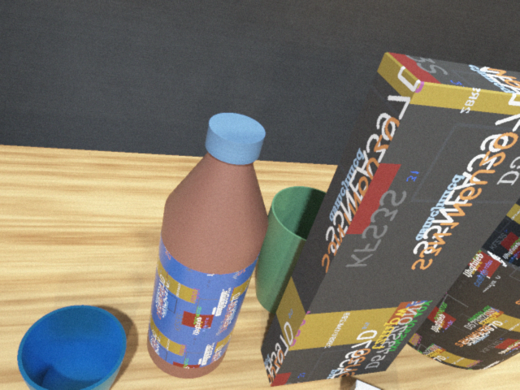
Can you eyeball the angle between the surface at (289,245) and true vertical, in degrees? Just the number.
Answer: 1
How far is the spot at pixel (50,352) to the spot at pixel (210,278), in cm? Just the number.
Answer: 13.8
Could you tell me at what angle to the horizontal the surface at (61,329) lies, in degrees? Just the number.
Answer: 79
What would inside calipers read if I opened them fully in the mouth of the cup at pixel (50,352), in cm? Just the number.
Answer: 5.9
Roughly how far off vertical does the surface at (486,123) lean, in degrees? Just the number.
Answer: 0
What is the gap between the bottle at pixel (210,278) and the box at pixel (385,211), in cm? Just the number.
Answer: 2.7
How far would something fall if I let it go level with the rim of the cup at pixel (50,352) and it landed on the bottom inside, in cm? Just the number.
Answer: 4.3
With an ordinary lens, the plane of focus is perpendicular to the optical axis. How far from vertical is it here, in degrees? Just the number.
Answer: 37
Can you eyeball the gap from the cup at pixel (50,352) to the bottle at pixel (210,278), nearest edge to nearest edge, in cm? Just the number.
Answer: 2.1
